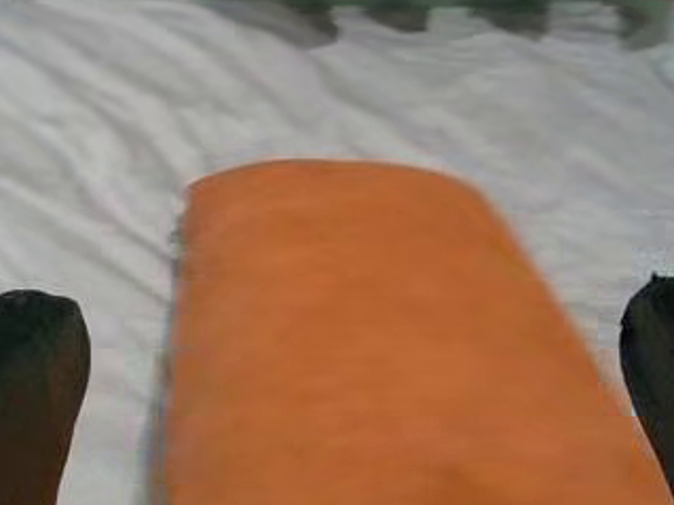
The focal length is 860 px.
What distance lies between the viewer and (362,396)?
0.340 metres

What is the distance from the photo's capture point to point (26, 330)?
0.084 meters

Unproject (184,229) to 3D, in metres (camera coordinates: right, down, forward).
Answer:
(-0.102, -0.016, 0.575)

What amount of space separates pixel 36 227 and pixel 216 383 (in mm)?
305

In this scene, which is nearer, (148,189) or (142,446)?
(142,446)

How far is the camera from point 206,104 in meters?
0.802

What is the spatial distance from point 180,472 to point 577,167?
545mm

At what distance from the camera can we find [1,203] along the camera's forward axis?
2.080 ft

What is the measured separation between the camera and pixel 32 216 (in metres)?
0.628

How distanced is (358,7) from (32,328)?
0.987 metres

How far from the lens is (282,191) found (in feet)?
1.774

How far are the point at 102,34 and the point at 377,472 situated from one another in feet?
2.286

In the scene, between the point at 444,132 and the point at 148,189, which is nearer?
the point at 148,189

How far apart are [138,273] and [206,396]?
9.49 inches

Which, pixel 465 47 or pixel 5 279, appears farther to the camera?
pixel 465 47

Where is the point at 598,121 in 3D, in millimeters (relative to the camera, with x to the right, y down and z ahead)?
(256, -128, 852)

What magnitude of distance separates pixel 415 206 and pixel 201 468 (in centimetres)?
24.9

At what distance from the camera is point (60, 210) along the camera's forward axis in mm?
640

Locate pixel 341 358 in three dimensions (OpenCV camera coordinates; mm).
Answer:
(2, 44, 364)

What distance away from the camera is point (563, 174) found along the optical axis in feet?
2.518

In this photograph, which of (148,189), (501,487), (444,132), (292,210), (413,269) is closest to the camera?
(501,487)

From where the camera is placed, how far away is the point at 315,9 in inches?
39.58

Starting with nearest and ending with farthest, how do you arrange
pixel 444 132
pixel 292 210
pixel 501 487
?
pixel 501 487
pixel 292 210
pixel 444 132
